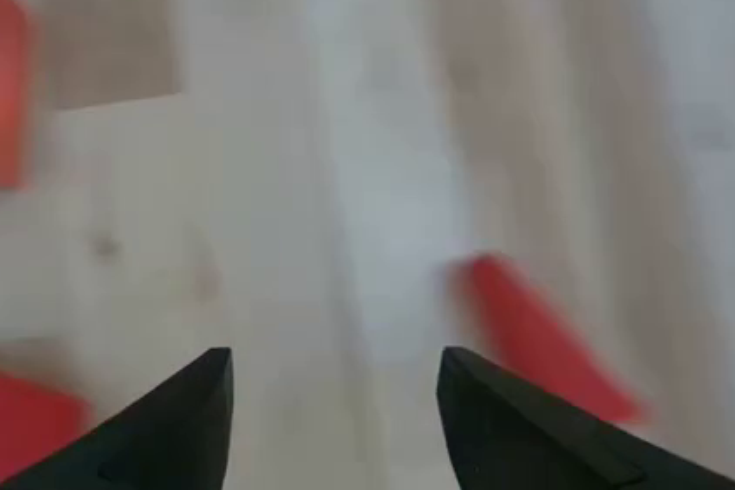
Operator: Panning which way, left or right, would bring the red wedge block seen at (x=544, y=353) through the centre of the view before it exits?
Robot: right
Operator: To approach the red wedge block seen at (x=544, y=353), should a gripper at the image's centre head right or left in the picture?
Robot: right
